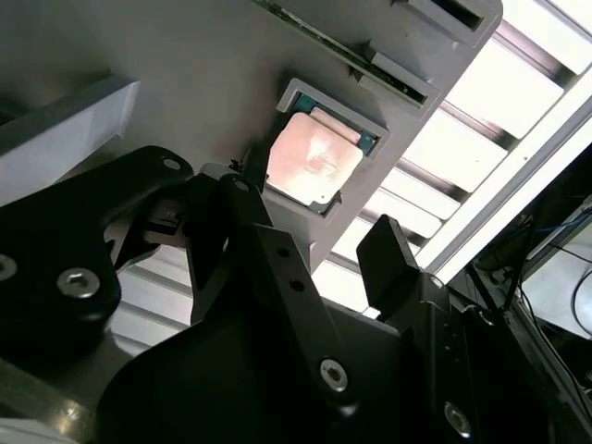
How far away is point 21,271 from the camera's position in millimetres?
59

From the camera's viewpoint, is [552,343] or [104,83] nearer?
[104,83]

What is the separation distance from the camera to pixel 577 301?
122.5 cm

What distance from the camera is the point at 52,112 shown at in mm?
135

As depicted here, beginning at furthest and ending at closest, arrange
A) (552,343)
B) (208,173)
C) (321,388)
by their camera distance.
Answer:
(552,343), (208,173), (321,388)

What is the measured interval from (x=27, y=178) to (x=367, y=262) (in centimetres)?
12.4

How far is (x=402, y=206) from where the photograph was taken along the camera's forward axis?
232mm

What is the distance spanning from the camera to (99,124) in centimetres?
16.7

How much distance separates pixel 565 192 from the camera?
1091 millimetres

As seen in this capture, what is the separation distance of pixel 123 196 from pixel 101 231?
0.56 inches

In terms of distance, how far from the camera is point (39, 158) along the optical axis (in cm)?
12.7

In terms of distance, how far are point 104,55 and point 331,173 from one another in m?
0.128

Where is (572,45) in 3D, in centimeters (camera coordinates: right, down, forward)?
(13.7, -8.6, 17.9)

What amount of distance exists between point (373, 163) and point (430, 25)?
72mm

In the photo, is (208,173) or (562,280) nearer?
(208,173)

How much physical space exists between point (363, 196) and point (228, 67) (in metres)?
0.103

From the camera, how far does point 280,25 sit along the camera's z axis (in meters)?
0.171

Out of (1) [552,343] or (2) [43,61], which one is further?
(1) [552,343]

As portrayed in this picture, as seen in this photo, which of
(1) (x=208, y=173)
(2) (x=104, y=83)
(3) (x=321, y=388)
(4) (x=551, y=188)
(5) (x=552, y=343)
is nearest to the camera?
(3) (x=321, y=388)

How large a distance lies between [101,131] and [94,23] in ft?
0.170

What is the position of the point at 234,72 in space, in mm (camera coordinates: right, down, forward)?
(-30, -74, 183)

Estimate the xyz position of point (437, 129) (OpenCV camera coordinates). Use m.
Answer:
(0.079, -0.050, 0.203)

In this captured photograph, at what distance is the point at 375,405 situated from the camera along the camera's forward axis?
6.7 centimetres
